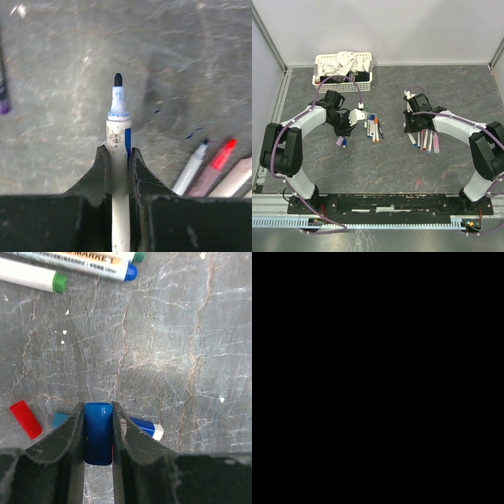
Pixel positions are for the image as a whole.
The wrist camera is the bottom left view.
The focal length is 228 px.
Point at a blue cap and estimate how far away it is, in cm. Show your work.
Pixel: (98, 432)
Opposite edges: (98, 402), (98, 465)
Span in the image = 465 - 402 = 63 px
Physical span ≈ 3.3 cm
Depth = focal length × physical span / span in the image = 228 × 3.3 / 63 = 11.9 cm
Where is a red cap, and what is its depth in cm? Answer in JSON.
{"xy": [25, 418], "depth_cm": 17.4}
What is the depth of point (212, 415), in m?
0.183
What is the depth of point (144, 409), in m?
0.181
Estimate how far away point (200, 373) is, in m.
0.171
